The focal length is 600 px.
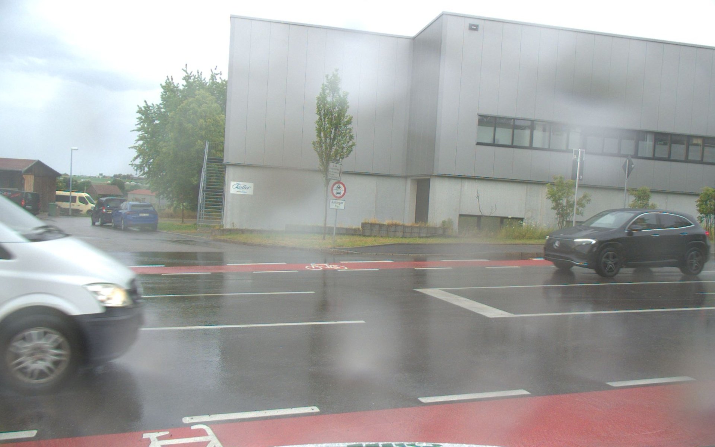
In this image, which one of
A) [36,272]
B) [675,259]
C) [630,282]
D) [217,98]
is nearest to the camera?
[36,272]

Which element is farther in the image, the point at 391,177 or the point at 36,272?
the point at 391,177

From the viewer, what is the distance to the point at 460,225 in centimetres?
3333

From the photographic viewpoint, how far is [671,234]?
15063mm

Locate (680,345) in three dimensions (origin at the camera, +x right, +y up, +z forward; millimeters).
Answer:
(3949, -1494, 7488)

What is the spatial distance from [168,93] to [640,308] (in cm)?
7303

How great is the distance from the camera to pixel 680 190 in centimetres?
3196

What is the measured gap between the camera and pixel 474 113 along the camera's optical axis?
29.4m

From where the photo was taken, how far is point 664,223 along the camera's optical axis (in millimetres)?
15592

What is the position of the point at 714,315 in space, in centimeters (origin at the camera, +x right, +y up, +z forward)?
(572, -149, 980)

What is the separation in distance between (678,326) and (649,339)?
1.30 metres

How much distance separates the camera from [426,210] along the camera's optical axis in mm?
32071

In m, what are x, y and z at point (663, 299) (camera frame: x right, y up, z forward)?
(5.50, -1.39, 11.00)

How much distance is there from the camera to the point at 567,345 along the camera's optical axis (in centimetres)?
732

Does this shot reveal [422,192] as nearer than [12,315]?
No

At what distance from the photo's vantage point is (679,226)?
50.6ft

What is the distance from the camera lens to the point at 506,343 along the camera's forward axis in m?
7.30

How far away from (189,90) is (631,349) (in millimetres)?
71530

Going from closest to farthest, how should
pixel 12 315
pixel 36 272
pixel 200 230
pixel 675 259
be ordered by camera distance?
pixel 12 315, pixel 36 272, pixel 675 259, pixel 200 230

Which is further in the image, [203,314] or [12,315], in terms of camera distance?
[203,314]

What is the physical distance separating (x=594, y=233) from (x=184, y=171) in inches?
1198

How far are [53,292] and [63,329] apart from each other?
335 mm

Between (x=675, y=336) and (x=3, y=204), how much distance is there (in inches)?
310
